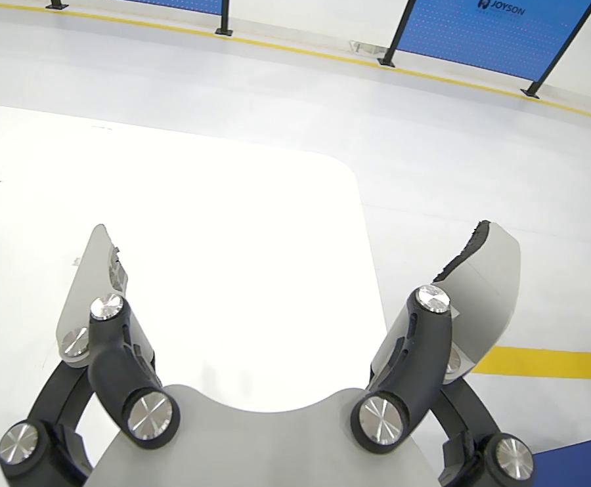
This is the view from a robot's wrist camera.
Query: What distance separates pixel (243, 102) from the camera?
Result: 1.74 m, roughly.
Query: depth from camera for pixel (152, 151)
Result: Around 0.40 m.
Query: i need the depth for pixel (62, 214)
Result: Looks like 0.32 m.
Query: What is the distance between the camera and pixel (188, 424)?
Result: Roughly 0.06 m.
